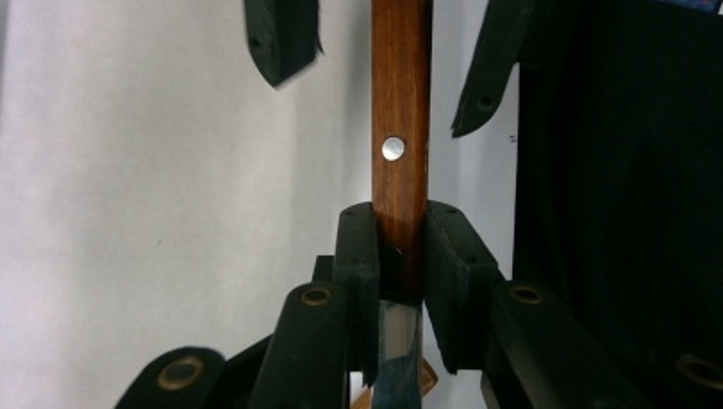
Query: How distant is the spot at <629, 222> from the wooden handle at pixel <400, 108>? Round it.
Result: About 6 inches
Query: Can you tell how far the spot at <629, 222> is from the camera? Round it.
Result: About 7 inches
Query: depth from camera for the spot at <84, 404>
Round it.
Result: About 6 inches
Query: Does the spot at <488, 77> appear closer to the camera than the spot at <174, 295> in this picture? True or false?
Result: True
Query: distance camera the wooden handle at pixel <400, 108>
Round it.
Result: About 3 inches
